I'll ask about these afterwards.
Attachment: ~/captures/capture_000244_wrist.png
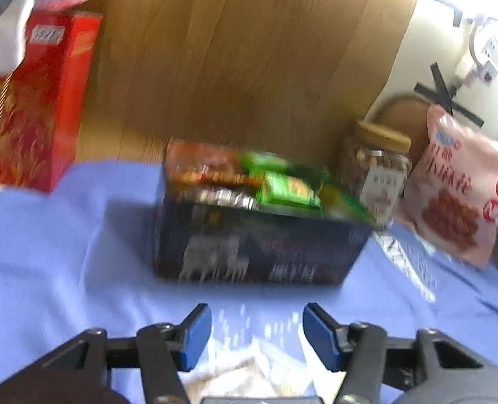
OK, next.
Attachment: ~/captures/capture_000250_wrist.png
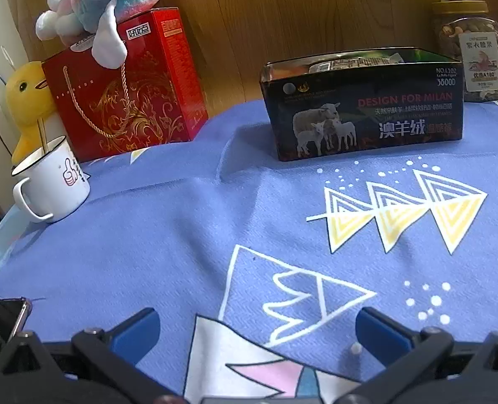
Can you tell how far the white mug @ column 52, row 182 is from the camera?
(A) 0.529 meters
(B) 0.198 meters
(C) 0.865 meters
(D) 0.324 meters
(D)
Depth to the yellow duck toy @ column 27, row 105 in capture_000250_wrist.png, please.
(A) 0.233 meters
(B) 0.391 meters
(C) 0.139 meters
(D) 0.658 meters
(B)
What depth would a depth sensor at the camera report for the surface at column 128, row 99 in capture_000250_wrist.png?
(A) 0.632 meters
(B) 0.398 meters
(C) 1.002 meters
(B)
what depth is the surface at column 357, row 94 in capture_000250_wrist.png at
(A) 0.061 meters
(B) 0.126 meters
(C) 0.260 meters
(C)
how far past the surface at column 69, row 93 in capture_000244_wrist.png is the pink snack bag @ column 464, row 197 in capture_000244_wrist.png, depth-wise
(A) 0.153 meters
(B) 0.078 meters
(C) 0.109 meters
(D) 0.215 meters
(A)
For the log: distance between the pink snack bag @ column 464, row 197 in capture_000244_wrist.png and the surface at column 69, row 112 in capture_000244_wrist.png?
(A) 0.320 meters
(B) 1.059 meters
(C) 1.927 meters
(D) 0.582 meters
(D)
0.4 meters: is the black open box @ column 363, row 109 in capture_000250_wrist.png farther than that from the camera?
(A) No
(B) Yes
(A)
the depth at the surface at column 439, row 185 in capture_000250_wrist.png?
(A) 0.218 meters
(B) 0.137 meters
(A)
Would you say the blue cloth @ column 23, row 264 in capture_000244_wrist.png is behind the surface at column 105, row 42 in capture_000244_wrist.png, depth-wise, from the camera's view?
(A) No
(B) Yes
(A)
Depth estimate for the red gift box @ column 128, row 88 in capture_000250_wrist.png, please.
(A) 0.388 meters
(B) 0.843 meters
(A)
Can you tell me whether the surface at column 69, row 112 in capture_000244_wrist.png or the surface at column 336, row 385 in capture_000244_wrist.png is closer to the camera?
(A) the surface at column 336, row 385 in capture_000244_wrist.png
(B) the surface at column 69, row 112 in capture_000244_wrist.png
(A)
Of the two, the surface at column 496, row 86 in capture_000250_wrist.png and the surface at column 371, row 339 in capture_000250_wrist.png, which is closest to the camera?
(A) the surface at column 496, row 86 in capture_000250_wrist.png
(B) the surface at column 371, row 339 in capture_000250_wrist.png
(B)
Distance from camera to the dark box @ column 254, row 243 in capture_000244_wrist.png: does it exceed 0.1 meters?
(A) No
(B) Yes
(B)
